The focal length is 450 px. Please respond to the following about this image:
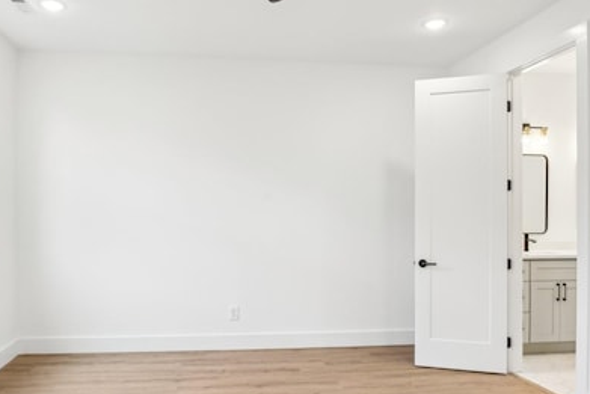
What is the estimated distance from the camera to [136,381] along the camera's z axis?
123 inches

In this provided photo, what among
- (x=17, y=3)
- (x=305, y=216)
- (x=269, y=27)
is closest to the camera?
(x=17, y=3)

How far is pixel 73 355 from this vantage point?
3.61m

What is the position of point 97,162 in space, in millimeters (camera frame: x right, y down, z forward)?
(-1746, -305, 3763)

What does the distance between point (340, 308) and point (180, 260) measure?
5.02 ft

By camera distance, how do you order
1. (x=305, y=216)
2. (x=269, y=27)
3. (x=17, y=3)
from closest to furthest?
(x=17, y=3), (x=269, y=27), (x=305, y=216)

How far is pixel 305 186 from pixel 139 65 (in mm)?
1836

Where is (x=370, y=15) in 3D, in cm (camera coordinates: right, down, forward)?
(51, -127, 323)

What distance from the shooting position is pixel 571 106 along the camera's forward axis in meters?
4.82

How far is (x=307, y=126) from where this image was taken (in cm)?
415

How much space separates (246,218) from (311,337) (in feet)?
4.06

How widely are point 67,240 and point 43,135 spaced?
0.94 meters

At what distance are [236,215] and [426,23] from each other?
215cm

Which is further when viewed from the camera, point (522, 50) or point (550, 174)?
point (550, 174)

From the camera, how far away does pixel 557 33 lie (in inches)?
124

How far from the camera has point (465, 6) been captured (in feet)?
10.4

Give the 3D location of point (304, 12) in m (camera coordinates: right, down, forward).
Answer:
(0.05, -1.28, 3.14)

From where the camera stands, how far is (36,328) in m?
3.64

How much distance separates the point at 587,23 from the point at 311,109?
206 centimetres

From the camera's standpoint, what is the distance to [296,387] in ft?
10.3

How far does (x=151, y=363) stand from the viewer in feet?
11.6

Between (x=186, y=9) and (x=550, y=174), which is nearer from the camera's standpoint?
(x=186, y=9)
